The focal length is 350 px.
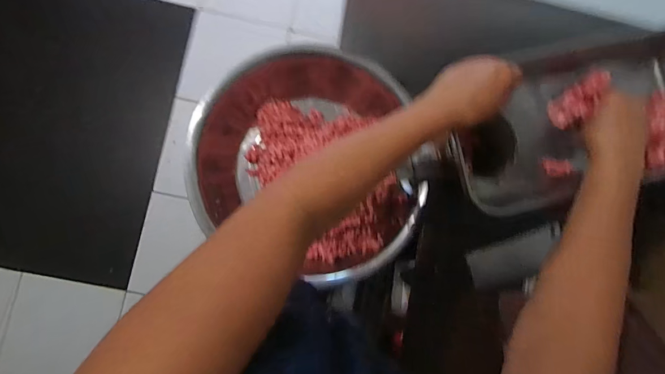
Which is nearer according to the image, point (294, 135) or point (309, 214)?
point (309, 214)

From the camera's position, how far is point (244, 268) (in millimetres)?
260

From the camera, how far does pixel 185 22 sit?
4.783 feet

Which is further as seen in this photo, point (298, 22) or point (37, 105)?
point (37, 105)

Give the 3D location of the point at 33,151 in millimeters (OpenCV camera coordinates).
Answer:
(-1460, -173, 1715)

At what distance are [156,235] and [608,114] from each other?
144.9 cm

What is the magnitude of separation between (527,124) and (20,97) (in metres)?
2.137

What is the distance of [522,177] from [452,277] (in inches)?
10.98

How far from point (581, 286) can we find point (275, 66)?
0.927 meters

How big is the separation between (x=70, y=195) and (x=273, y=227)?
1.904 meters

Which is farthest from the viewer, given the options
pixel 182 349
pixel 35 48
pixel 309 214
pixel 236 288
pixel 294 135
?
pixel 35 48

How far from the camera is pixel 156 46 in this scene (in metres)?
1.503

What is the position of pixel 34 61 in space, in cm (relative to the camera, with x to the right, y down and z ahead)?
(-143.9, -60.8, 169.7)

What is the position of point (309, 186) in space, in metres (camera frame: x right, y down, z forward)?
(-0.022, -0.001, 0.334)

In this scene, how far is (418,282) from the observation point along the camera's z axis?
2.432ft

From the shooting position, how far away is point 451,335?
691 mm

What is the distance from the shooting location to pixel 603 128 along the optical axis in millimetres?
440

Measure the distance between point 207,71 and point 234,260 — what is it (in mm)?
1432

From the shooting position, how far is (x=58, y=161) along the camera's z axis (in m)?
1.774

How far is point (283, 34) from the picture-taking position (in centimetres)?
154.0

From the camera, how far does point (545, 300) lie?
0.379m

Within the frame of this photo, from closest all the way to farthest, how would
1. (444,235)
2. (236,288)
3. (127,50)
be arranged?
1. (236,288)
2. (444,235)
3. (127,50)

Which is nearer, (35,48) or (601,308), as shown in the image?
(601,308)
